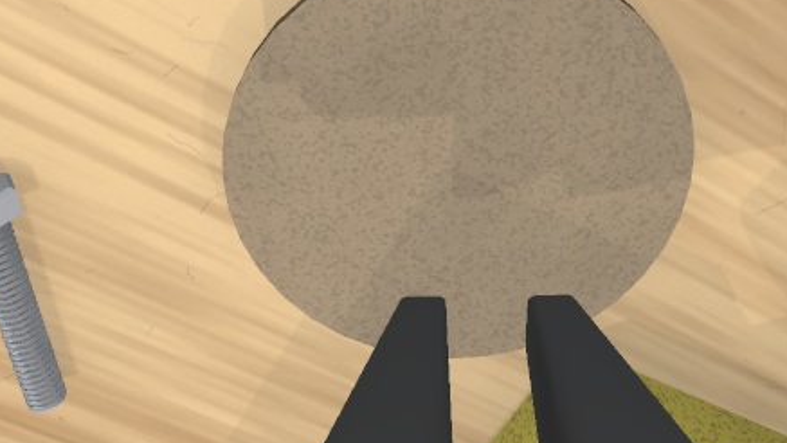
### Hey, is the hand aimed at the bolt @ x=6, y=280 to within about 4 cm?
No

### The coaster @ x=456, y=143, left or right of the fingertips, and how much? Report lengths in centimeters.
Something like 0.4 cm to the left.

### Wrist camera view: which way, up or down, to aim the gripper at the coaster @ x=456, y=143?
Up, as the camera sees it.

